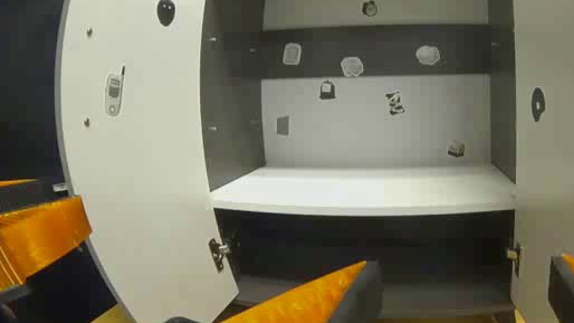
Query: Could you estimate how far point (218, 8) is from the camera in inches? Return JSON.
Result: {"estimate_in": 22.3}
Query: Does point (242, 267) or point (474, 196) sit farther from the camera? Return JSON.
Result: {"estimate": "point (242, 267)"}
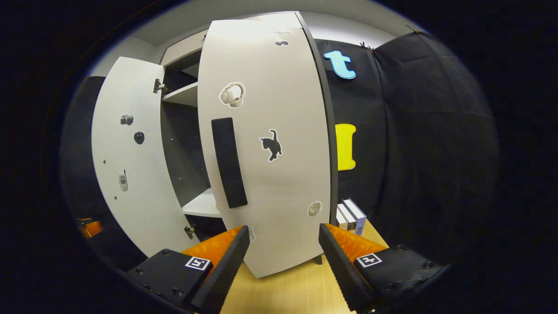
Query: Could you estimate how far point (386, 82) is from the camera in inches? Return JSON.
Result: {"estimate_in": 25.6}
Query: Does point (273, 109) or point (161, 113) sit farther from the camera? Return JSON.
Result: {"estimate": "point (161, 113)"}
